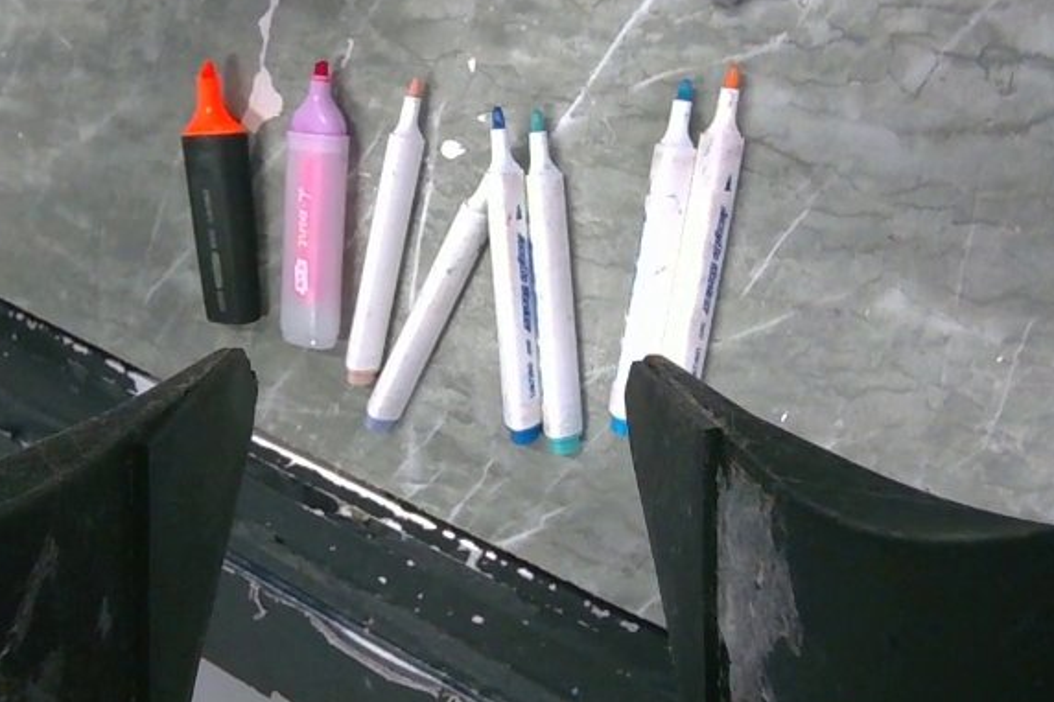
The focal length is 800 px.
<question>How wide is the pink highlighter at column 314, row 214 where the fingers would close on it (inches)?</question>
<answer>about 0.9 inches</answer>
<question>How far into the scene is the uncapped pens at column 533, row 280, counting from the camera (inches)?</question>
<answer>about 10.3 inches</answer>
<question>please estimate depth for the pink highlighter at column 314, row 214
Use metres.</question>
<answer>about 0.285 metres</answer>
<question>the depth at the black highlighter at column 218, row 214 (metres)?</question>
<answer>about 0.301 metres</answer>
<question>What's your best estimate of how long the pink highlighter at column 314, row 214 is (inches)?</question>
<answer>about 4.1 inches</answer>
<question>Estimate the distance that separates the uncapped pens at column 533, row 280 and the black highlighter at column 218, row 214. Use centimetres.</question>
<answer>about 12.4 centimetres</answer>
